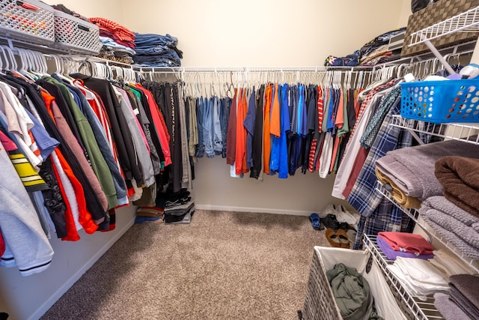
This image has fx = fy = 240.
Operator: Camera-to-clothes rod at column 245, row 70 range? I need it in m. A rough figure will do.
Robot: 2.4 m
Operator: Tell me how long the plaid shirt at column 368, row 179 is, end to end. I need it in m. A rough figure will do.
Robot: 0.7 m
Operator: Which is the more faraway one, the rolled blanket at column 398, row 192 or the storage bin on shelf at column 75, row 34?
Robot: the storage bin on shelf
